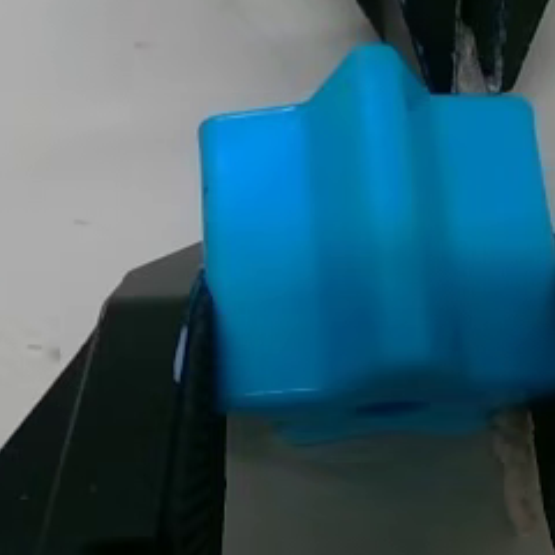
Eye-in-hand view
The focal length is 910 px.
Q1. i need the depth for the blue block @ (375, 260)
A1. 70 millimetres

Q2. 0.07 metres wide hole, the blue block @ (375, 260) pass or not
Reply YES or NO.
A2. YES

